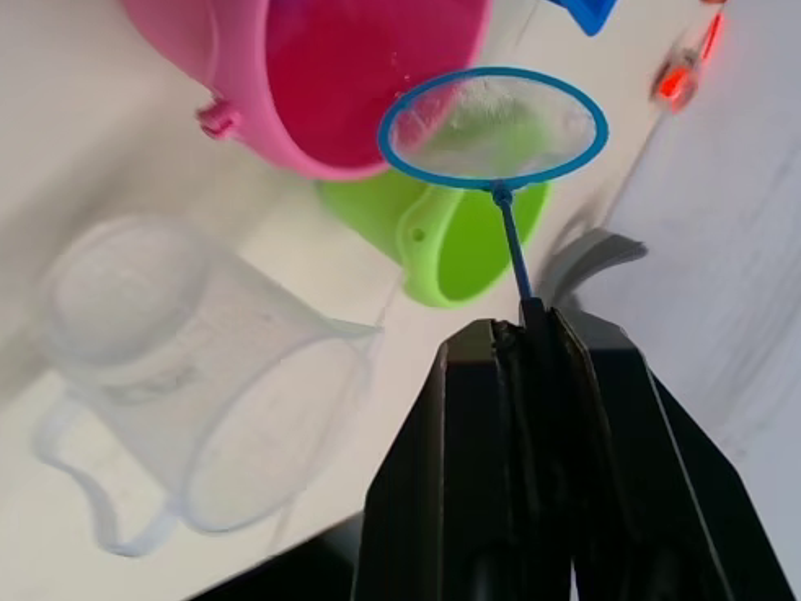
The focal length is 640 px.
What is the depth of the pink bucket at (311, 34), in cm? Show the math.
Physical size ≈ 11.4 cm
Edge pixels: (142, 34), (483, 34)
Size in the image = 483 − 142 = 341 px
Depth = focal length × physical size ÷ size in the image = 640 × 11.4 ÷ 341 = 21.4 cm
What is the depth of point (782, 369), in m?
0.719
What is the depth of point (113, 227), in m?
0.244
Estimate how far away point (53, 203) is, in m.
0.223
